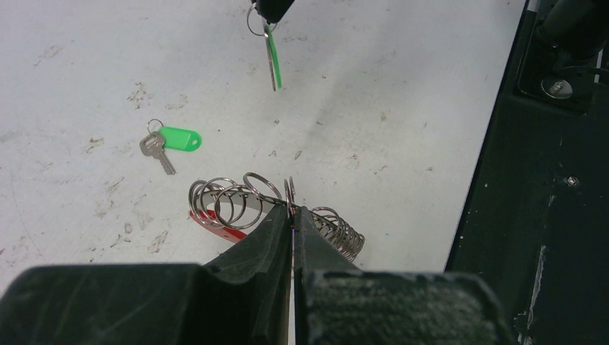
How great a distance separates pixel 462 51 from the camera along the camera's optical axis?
0.354 m

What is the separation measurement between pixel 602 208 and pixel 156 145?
0.412 m

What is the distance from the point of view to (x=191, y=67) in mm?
355

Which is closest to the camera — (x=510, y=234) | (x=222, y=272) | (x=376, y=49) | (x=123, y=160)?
(x=222, y=272)

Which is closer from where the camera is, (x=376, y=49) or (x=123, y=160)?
(x=123, y=160)

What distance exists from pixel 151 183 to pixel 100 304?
289mm

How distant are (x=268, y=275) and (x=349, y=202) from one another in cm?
21.2

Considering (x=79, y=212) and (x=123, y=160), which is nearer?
(x=79, y=212)

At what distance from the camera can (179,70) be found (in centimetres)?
35.4

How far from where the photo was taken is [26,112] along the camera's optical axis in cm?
33.3

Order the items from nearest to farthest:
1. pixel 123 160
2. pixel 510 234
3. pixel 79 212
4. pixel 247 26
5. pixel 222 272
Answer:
pixel 222 272 < pixel 510 234 < pixel 79 212 < pixel 123 160 < pixel 247 26

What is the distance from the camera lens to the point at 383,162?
11.63 inches

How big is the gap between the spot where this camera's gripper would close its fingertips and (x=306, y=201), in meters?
0.131

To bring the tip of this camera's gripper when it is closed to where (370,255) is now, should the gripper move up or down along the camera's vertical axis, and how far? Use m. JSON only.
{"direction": "down", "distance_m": 0.049}

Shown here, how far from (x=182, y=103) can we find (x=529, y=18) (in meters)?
0.422

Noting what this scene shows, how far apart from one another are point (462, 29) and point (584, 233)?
0.832 feet

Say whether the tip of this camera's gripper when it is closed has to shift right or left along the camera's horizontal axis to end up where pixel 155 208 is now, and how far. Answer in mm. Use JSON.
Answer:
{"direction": "left", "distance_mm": 129}

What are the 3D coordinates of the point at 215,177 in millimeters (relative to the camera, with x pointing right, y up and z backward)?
(-82, -1, -292)

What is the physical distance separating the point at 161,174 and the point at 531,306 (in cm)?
33.2

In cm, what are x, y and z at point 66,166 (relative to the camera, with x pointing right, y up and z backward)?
(-23.3, 1.0, -30.3)

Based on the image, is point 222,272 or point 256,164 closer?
point 222,272

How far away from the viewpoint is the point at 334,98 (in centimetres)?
33.0

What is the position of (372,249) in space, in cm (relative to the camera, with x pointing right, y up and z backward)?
(5.8, -6.1, -26.0)

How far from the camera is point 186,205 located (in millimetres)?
282

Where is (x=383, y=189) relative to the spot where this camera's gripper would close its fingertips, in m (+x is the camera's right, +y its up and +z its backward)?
(0.079, 0.005, -0.134)

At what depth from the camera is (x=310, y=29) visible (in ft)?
1.231

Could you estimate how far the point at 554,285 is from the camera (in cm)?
24.3
